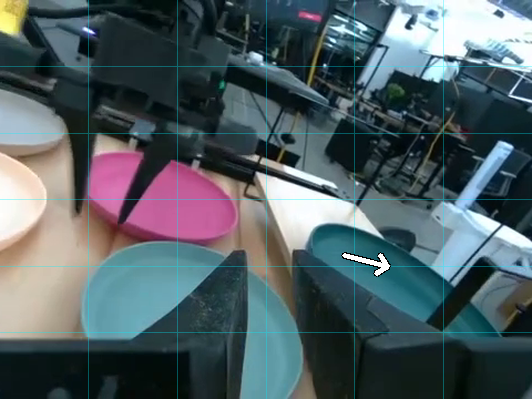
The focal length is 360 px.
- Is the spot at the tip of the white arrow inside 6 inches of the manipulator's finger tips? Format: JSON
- {"result": false}
